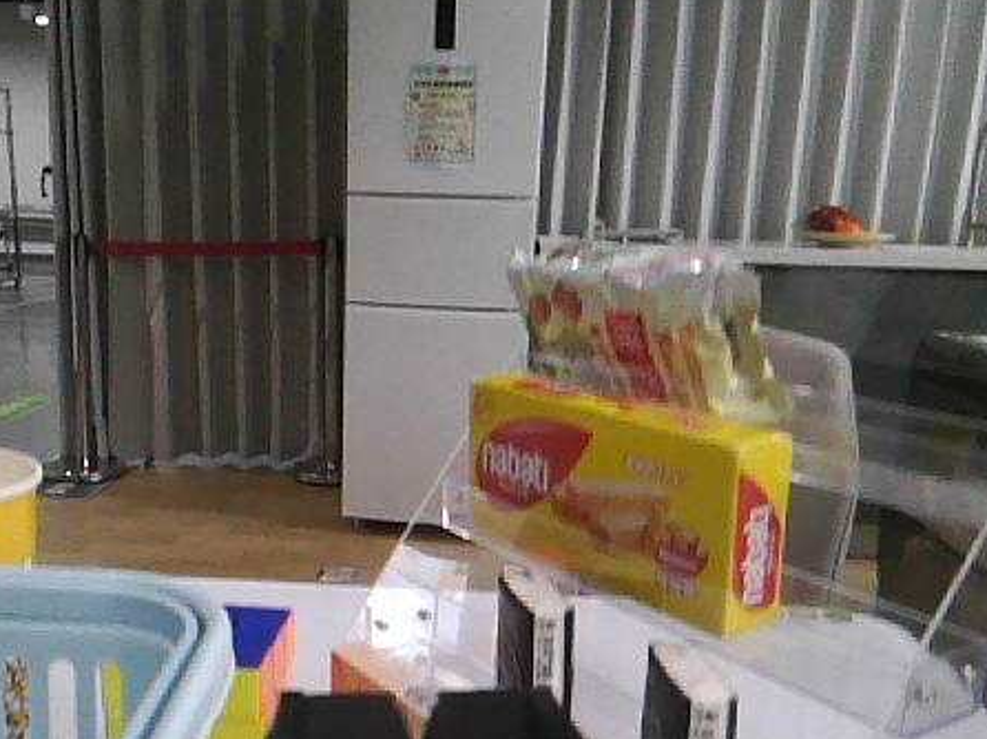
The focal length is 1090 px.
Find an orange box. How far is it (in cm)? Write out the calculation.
Pixel: (656, 501)
Endpoints: (606, 586), (646, 404)
Apparent size = sqrt((646 - 606)**2 + (586 - 404)**2) = 186 px
Actual size ~ 9.4 cm
Distance = focal length * actual size / apparent size = 1090 * 9.4 / 186 = 55.1 cm
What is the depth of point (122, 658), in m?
0.434
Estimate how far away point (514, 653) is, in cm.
54.4
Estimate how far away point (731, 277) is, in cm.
52.7
